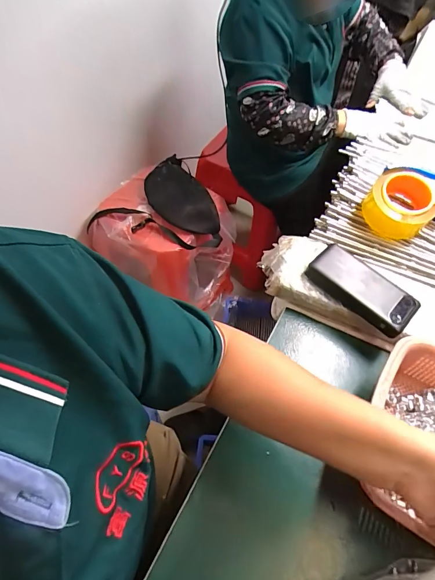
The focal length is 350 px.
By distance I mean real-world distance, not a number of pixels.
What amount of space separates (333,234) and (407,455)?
369 millimetres

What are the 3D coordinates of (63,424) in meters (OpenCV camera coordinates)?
(-0.092, 0.080, 0.209)

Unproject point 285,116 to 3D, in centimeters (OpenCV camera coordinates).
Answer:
(14.7, -37.7, 76.3)

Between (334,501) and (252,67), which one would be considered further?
(252,67)

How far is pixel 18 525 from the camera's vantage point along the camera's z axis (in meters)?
0.16

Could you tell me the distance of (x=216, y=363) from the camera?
13.66 inches

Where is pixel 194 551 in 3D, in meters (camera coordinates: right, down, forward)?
(-0.024, 0.278, 0.373)

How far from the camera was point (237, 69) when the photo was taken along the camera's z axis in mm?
767

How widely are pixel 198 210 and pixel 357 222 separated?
1.466ft

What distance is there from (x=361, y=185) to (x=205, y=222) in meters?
0.42

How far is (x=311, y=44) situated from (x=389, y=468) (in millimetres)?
815

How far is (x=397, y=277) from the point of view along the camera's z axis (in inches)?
21.63

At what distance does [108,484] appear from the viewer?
9.48 inches

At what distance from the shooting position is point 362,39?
0.94m

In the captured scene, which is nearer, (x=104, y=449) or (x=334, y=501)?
(x=104, y=449)

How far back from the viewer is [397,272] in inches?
21.84

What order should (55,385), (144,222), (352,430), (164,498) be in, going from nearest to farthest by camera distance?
(55,385), (352,430), (164,498), (144,222)

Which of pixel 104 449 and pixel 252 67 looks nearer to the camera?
pixel 104 449

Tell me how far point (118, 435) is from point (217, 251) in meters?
0.88

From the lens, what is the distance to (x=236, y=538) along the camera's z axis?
1.269 feet

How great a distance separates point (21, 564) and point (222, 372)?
0.23 metres

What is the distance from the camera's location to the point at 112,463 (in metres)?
0.24

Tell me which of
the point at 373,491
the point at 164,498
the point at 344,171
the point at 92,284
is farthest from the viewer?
the point at 344,171
